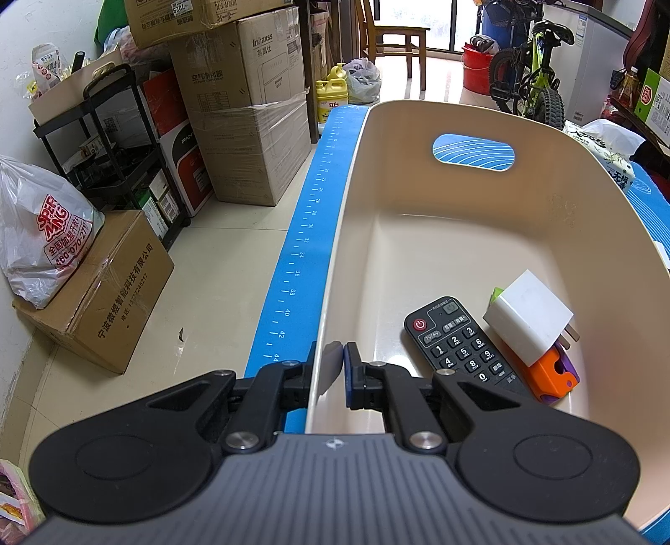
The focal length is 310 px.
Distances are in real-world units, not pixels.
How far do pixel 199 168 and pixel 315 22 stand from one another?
0.844 m

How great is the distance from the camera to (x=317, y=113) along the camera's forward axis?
3.947 ft

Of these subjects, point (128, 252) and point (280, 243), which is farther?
point (280, 243)

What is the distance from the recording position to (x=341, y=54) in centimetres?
169.2

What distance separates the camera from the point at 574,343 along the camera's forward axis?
0.651ft

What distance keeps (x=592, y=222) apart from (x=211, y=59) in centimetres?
87.1

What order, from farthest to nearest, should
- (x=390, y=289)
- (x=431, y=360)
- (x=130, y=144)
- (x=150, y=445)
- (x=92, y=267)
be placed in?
(x=130, y=144) → (x=92, y=267) → (x=390, y=289) → (x=431, y=360) → (x=150, y=445)

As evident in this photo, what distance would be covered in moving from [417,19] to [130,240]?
2959mm

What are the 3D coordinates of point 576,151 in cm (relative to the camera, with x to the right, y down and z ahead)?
(21.2, -10.8, 20.0)

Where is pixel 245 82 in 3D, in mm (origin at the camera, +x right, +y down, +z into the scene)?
(-240, -502, 685)

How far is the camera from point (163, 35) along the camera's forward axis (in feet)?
1.641

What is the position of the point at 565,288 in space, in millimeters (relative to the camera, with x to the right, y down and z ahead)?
(207, 13, 228)

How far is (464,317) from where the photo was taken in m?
0.213

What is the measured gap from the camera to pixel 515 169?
25.2cm

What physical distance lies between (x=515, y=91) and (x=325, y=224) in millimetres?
968

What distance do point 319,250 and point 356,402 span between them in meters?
0.207

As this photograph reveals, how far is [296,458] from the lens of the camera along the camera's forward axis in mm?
51

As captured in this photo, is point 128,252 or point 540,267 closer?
point 540,267

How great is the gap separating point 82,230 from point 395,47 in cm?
205.0

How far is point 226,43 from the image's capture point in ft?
1.940

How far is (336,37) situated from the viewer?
146.5cm

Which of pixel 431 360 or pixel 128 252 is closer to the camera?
pixel 431 360

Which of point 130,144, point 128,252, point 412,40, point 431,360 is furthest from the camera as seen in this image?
point 412,40
